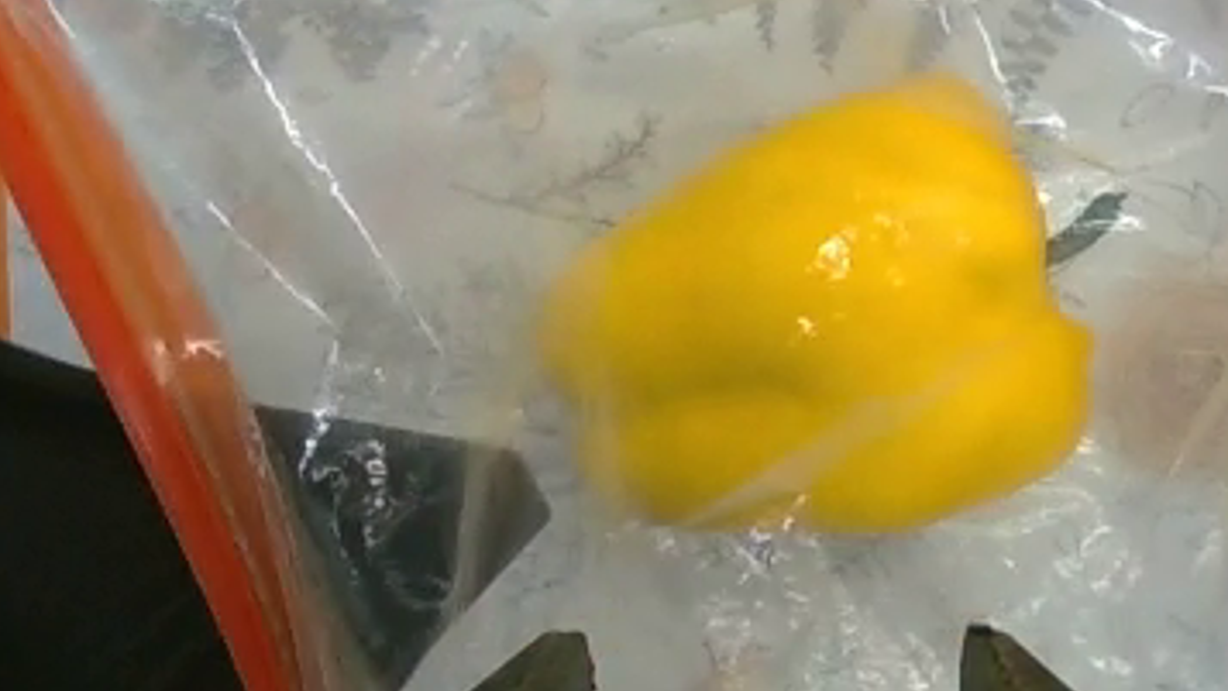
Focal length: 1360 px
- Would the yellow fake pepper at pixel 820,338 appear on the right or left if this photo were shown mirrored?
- Left.
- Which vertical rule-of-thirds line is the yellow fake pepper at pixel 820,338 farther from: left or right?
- Left.
